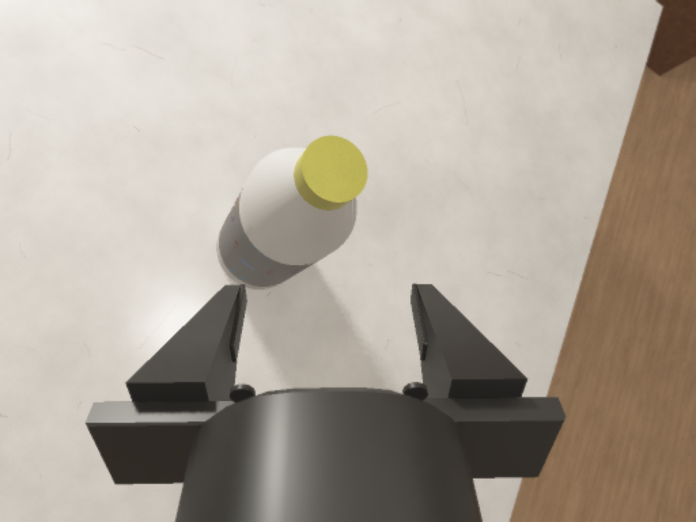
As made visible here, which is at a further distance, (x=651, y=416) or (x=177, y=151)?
(x=651, y=416)

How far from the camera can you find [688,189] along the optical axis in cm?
150.6

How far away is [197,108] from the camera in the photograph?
390 mm

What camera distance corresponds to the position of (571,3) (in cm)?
54.5

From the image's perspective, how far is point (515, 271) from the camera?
462 millimetres

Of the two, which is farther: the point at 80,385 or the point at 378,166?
the point at 378,166

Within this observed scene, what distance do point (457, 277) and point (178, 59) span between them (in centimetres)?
27.3

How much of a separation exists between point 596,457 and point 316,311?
3.650 ft

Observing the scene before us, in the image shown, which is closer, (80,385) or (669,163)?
(80,385)

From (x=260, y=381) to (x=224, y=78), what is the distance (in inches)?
8.85

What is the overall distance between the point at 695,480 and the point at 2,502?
152.5 centimetres

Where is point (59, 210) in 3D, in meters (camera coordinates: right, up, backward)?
(-0.187, 0.033, -0.346)

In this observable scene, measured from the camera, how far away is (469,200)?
1.504 ft

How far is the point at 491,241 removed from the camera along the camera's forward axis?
0.46 meters

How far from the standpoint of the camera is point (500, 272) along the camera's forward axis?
45.6 centimetres

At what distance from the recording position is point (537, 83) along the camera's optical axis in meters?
0.51

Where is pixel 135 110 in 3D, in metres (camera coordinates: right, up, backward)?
(-0.149, 0.105, -0.374)
